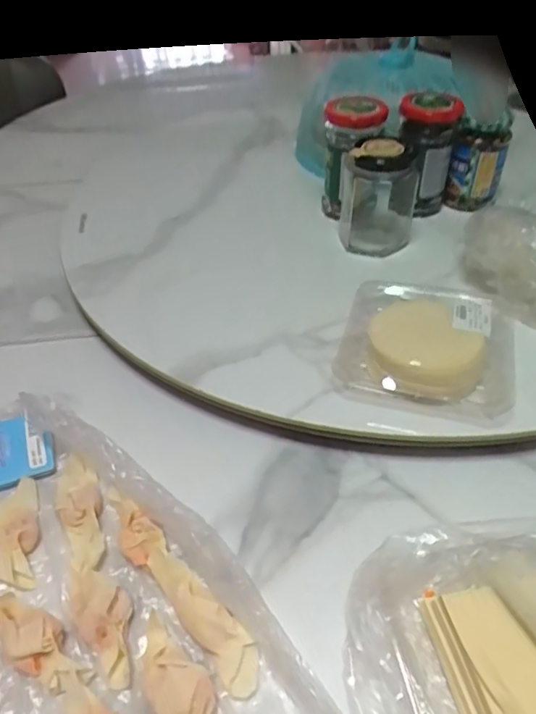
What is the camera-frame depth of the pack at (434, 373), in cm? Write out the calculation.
Edge pixels: (335, 356), (515, 390)
Actual size across the line of sight ≈ 14.7 cm
Apparent size = √((515 - 335)² + (390 - 356)²) = 183 px
Focal length ≈ 550 px
Distance = focal length · actual size / apparent size = 550 · 14.7 / 183 = 44.2 cm
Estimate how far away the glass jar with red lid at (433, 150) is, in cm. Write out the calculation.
Edge pixels: (430, 90), (430, 216)
Actual size across the line of sight ≈ 13.5 cm
Apparent size = 216 - 90 = 126 px
Distance = focal length · actual size / apparent size = 550 · 13.5 / 126 = 58.9 cm
